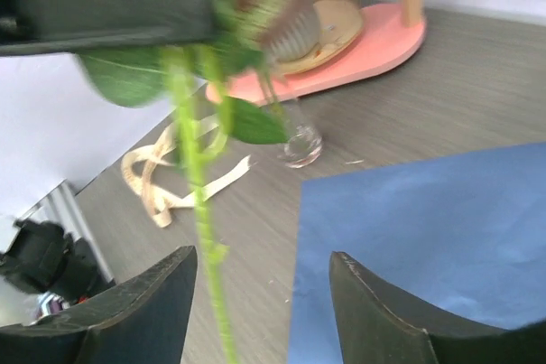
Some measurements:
Fingertips to the blue paper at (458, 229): how far?
12.5 inches.

